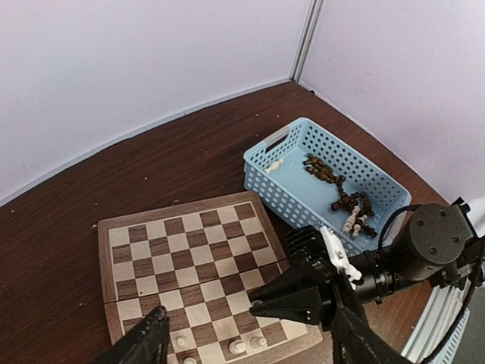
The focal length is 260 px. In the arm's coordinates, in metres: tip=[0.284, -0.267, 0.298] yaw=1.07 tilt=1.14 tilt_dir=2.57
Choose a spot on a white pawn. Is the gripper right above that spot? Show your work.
White pawn: at (238, 346)
Going straight down, the gripper lands at: (223, 355)
Error right in the image ≈ 0.020 m
Error up in the image ≈ 0.012 m
Image right, in the arm's axes = (cos(yaw), sin(yaw)) = (cos(1.07), sin(1.07)) = (0.480, 0.877)
Image up, in the arm's axes = (-sin(yaw), cos(yaw)) = (-0.877, 0.480)
Move = error right × image right + error up × image up = 0.020 × (0.480, 0.877) + 0.012 × (-0.877, 0.480) = (-0.001, 0.023) m
New position = tip + move = (0.284, -0.267) + (-0.001, 0.023) = (0.283, -0.244) m
Distance to move = √((-0.001)² + 0.023²) = 0.023 m
Lined up (within 0.02 m)? 0.023 ≥ 0.02, so no
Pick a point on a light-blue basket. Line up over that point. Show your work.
Light-blue basket: at (290, 201)
Going straight down, the gripper lands at: (223, 355)
Error right in the image ≈ 0.096 m
Error up in the image ≈ 0.235 m
Image right, in the arm's axes = (cos(yaw), sin(yaw)) = (cos(1.07), sin(1.07)) = (0.480, 0.877)
Image up, in the arm's axes = (-sin(yaw), cos(yaw)) = (-0.877, 0.480)
Move = error right × image right + error up × image up = 0.096 × (0.480, 0.877) + 0.235 × (-0.877, 0.480) = (-0.160, 0.197) m
New position = tip + move = (0.284, -0.267) + (-0.160, 0.197) = (0.124, -0.070) m
Distance to move = √((-0.160)² + 0.197²) = 0.254 m
Already lined up (within 0.02 m)? 0.254 ≥ 0.02, so no
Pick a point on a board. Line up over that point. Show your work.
Board: at (192, 258)
Going straight down, the gripper lands at: (223, 355)
Error right in the image ≈ -0.053 m
Error up in the image ≈ 0.140 m
Image right, in the arm's axes = (cos(yaw), sin(yaw)) = (cos(1.07), sin(1.07)) = (0.480, 0.877)
Image up, in the arm's axes = (-sin(yaw), cos(yaw)) = (-0.877, 0.480)
Move = error right × image right + error up × image up = -0.053 × (0.480, 0.877) + 0.140 × (-0.877, 0.480) = (-0.148, 0.021) m
New position = tip + move = (0.284, -0.267) + (-0.148, 0.021) = (0.136, -0.246) m
Distance to move = √((-0.148)² + 0.021²) = 0.149 m
Already lined up (within 0.02 m)? 0.149 ≥ 0.02, so no
